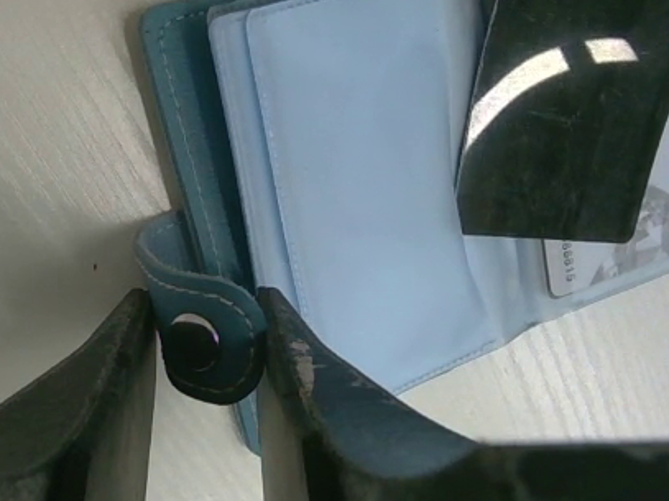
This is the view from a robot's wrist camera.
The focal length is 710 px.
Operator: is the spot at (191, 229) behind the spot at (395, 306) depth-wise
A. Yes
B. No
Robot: B.
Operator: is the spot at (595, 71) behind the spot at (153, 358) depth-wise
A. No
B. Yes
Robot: B.
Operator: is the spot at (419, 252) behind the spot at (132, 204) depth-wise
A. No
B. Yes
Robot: B.
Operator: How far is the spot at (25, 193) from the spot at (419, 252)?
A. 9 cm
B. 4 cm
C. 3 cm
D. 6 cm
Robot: A.
